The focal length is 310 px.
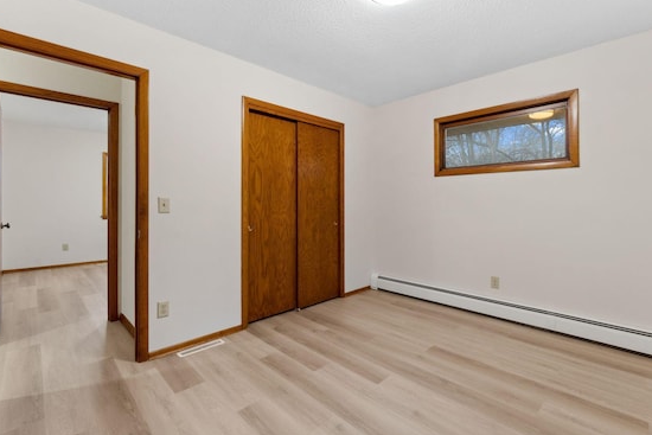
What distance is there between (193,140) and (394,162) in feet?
7.37

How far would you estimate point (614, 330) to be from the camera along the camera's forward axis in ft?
7.15

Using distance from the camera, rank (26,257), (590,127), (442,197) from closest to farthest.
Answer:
(590,127) → (442,197) → (26,257)

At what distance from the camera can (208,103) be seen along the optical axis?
2467 millimetres

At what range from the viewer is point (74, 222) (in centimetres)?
573

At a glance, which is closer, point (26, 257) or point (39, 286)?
point (39, 286)

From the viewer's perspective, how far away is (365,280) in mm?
3894

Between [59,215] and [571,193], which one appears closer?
[571,193]

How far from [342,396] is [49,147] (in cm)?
640

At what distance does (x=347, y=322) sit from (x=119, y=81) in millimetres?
3056

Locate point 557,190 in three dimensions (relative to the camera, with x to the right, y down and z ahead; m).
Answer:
(1.96, -0.23, 2.45)

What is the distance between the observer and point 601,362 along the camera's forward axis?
6.58 feet

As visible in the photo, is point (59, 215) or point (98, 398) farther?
point (59, 215)

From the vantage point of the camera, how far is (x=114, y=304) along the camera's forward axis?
3.01 meters

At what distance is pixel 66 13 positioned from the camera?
188 centimetres

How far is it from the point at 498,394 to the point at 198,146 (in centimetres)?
263

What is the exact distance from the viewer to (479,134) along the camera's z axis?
2987 millimetres

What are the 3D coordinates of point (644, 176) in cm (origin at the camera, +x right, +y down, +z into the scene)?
(231, -30, 205)

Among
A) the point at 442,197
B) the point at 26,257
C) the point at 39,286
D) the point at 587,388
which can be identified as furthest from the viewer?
the point at 26,257

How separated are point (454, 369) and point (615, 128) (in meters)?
2.16

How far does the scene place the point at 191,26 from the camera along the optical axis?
2165mm

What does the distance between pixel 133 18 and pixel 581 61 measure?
11.0 feet

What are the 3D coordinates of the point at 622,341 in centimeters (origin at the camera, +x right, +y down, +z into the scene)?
(220, 92, 215)
